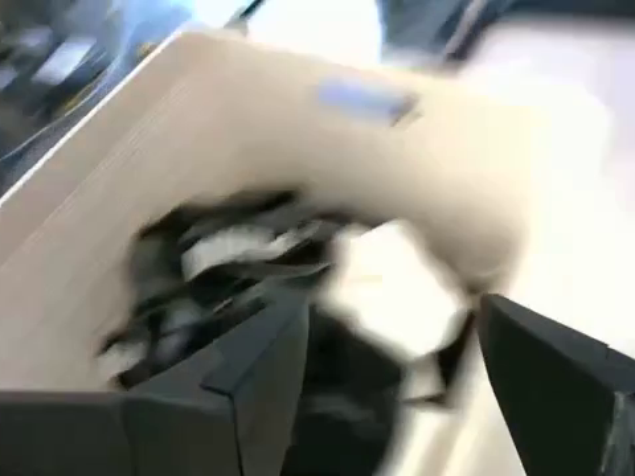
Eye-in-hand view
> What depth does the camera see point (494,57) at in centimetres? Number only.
57.3
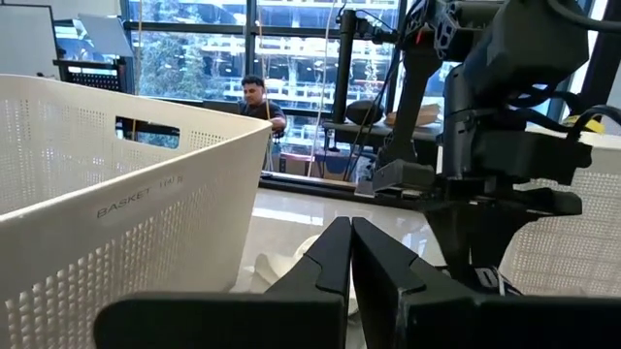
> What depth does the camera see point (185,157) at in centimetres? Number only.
16.0
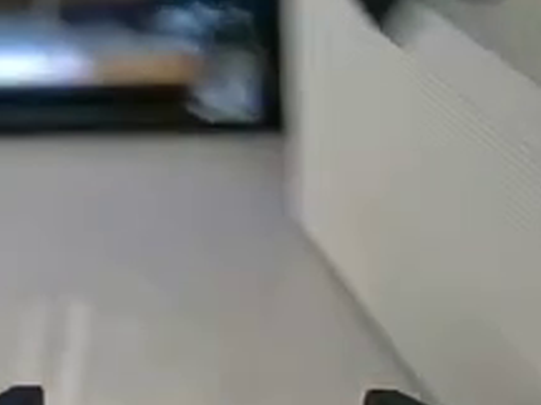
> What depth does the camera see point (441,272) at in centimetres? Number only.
44.2
